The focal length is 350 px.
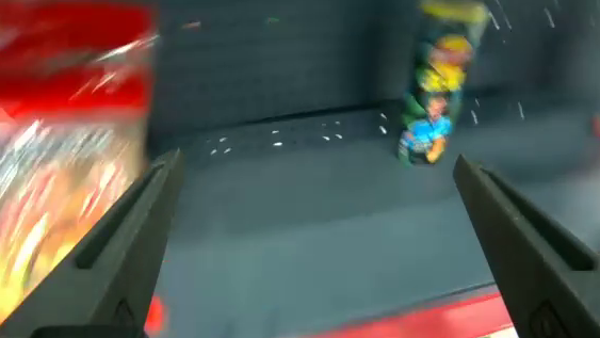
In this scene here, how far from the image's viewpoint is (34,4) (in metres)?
0.346

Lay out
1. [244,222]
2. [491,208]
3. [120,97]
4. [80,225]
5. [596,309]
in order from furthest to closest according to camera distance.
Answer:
[244,222] > [120,97] > [80,225] > [491,208] > [596,309]

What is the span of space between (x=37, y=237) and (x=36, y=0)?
235 millimetres

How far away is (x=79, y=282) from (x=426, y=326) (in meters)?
0.290

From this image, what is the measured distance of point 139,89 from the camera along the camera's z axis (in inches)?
13.68

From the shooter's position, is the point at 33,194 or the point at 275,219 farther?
the point at 275,219

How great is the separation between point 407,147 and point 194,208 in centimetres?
28.2

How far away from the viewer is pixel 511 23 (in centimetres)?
52.8

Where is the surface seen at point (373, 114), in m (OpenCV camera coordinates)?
(0.111, -0.081, 0.533)

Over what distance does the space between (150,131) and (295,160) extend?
0.636ft

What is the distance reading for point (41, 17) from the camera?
34.7 centimetres

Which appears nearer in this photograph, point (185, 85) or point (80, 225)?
point (80, 225)

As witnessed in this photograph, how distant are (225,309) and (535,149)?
0.497 metres

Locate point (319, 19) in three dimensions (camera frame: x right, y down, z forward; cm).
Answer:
(2.4, -18.4, 43.8)

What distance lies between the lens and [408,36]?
0.489 metres

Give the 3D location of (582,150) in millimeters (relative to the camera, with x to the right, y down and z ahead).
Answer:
(419, -27, 524)

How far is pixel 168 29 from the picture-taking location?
1.288 ft

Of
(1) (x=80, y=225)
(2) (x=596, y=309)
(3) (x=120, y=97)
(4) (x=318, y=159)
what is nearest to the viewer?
(2) (x=596, y=309)

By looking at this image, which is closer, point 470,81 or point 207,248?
point 207,248

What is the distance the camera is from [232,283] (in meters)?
0.325

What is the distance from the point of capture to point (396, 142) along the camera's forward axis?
536 mm

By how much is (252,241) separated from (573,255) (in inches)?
12.34

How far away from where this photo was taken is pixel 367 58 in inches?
19.17
